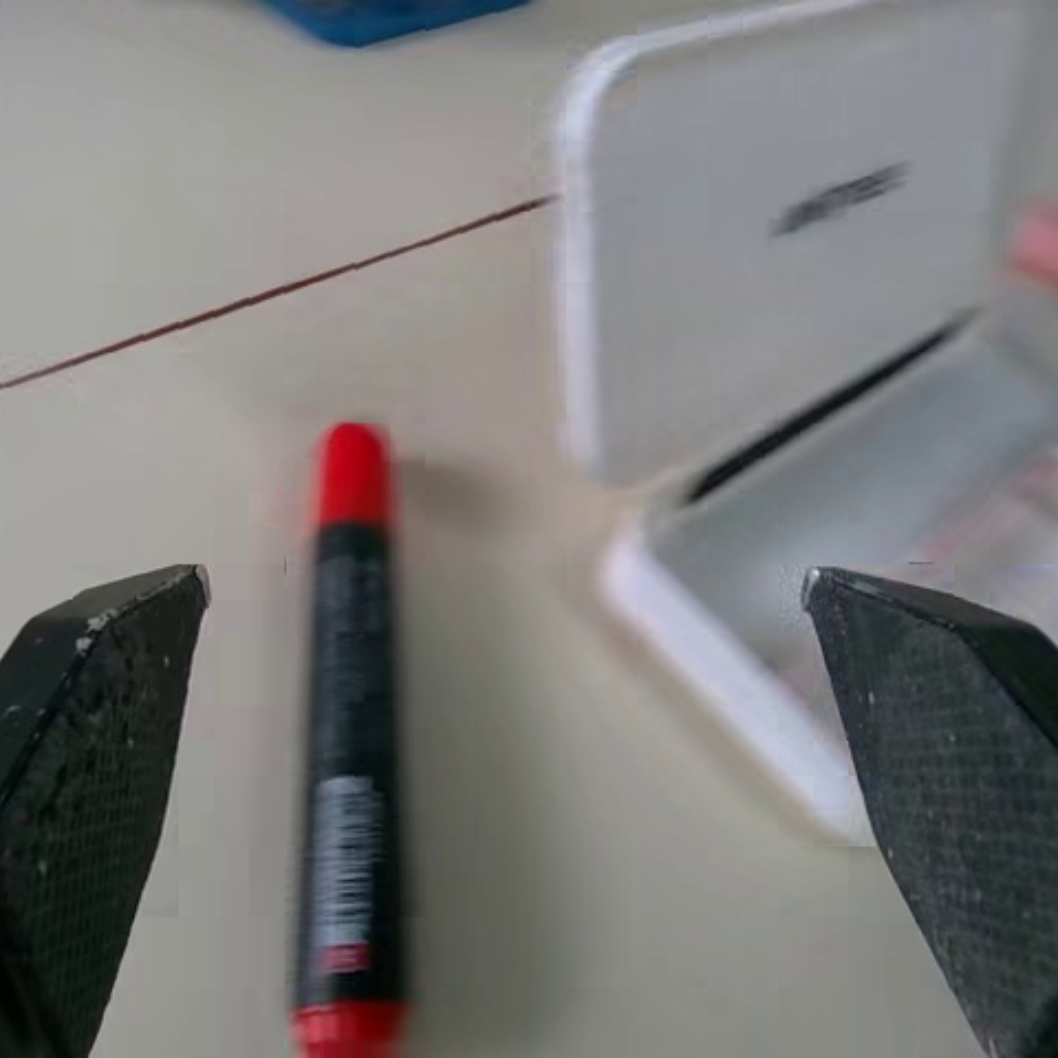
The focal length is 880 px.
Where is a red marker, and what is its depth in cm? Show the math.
Pixel: (344, 730)
Edge pixels: (307, 740), (397, 740)
Apparent size = 397 - 307 = 90 px
Actual size ~ 1.7 cm
Distance from the camera = focal length * actual size / apparent size = 880 * 1.7 / 90 = 16.6 cm
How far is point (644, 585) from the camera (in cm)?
20.3
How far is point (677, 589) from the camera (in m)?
0.20
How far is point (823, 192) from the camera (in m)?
0.21
